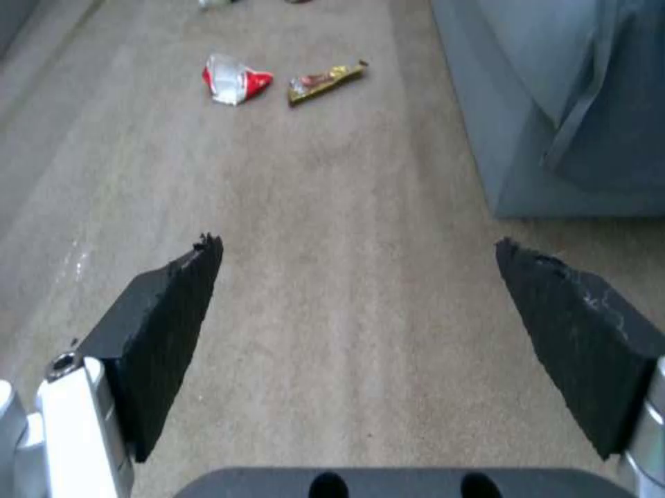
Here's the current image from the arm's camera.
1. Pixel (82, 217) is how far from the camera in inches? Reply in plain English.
Estimated at 25.0 inches.
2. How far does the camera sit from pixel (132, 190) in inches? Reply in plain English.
The camera is 26.1 inches from pixel (132, 190).
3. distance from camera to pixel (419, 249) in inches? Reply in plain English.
21.6 inches, roughly.
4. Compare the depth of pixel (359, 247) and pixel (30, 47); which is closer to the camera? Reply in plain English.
Pixel (359, 247).
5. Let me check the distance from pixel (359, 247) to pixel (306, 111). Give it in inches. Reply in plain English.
Somewhere around 12.7 inches.
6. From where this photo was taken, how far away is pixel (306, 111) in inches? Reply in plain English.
Pixel (306, 111) sits about 29.7 inches away.
